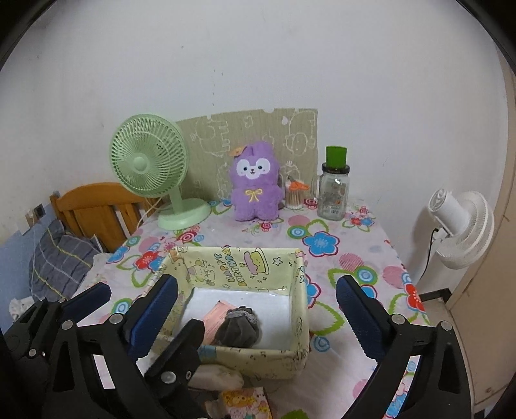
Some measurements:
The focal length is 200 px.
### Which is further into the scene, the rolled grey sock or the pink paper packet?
the pink paper packet

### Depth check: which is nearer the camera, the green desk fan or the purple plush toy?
the green desk fan

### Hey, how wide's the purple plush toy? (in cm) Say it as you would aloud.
thirteen centimetres

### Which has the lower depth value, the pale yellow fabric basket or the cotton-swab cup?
the pale yellow fabric basket

